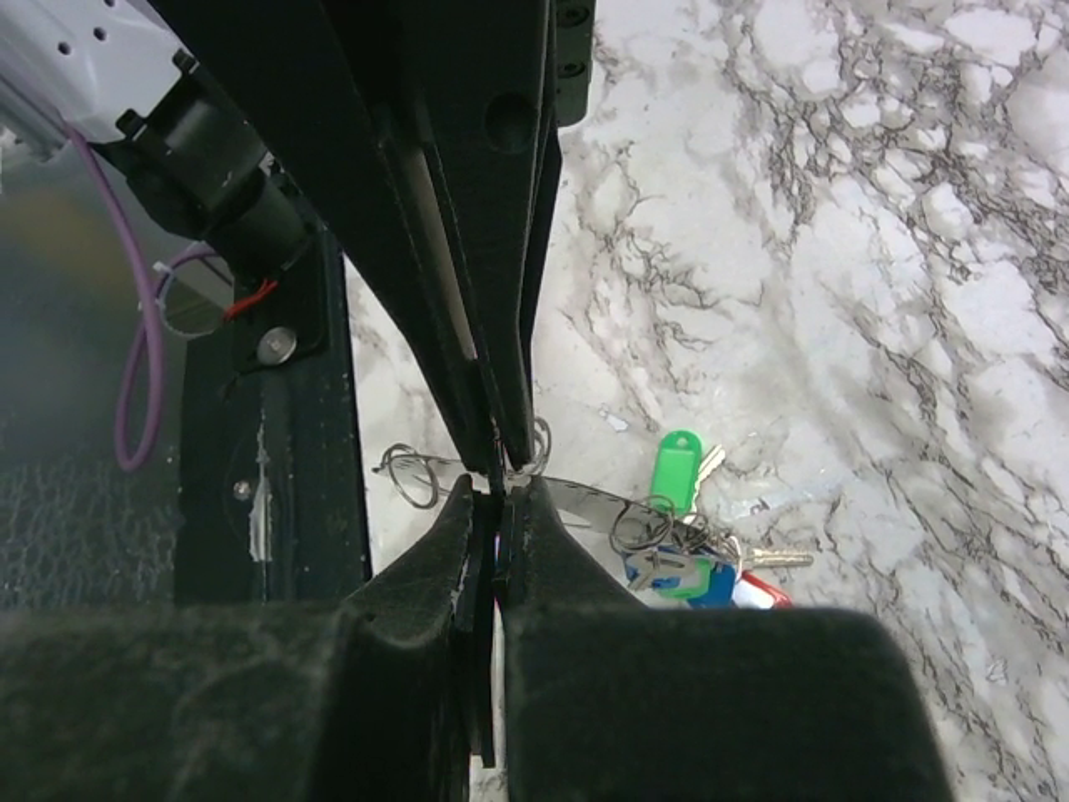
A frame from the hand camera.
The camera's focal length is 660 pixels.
[request] Can you estimate how wide the green key actually is? Answer in inches.
[reply] Approximately 0.8 inches.
[request] How long is the green key in actual size? Answer in inches.
[reply] Approximately 1.7 inches.
[request] Work out how far the green key is from the camera's viewpoint. Answer in inches.
[reply] Approximately 13.3 inches.
